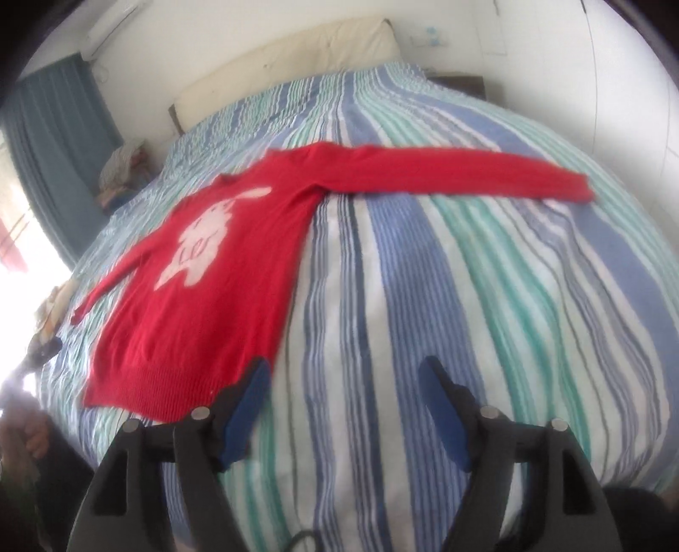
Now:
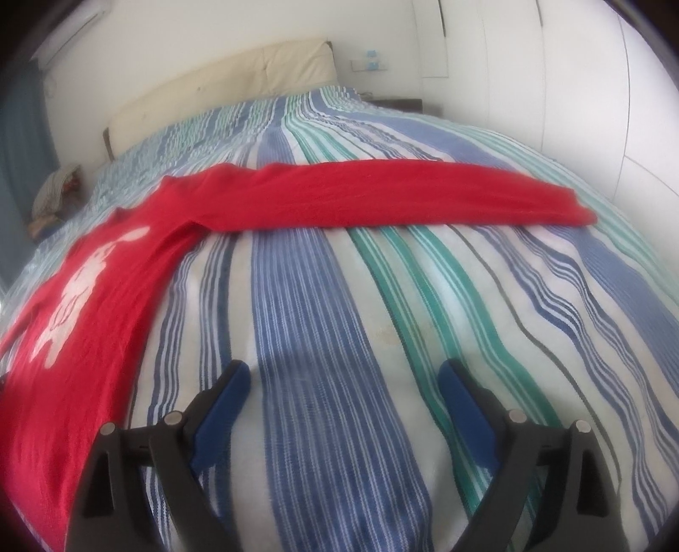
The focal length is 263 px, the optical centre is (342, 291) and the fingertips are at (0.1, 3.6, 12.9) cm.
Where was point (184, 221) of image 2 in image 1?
[309, 183]
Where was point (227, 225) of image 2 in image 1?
[347, 188]
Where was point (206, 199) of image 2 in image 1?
[318, 168]
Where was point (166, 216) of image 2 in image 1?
[285, 179]
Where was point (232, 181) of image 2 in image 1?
[336, 156]
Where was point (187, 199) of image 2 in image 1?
[299, 167]
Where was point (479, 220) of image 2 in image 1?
[513, 194]
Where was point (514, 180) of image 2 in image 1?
[542, 167]
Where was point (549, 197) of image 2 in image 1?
[566, 181]
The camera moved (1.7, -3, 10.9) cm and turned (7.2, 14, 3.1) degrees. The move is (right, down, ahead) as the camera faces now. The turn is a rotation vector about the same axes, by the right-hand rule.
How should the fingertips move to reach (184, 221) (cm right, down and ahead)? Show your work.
Match in image 1: (309, 183)
Lens distortion: too large to triangulate
Depth ≈ 20.8 cm
Right of the camera ≈ -14.9 cm
Down from the camera ≈ -6.7 cm
Offset = (right, down, depth) - fingertips = (-14.9, -6.7, 20.8) - (0.1, 3.6, 12.9) = (-15.0, -10.3, 7.9) cm
Between the fingers? no
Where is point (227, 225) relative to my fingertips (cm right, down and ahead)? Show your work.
Match in image 1: (347, 188)
Lens distortion: too large to triangulate
Depth ≈ 19.0 cm
Right of the camera ≈ -9.2 cm
Down from the camera ≈ -5.3 cm
Offset = (right, down, depth) - fingertips = (-9.2, -5.3, 19.0) - (0.1, 3.6, 12.9) = (-9.3, -8.9, 6.1) cm
Between the fingers? no
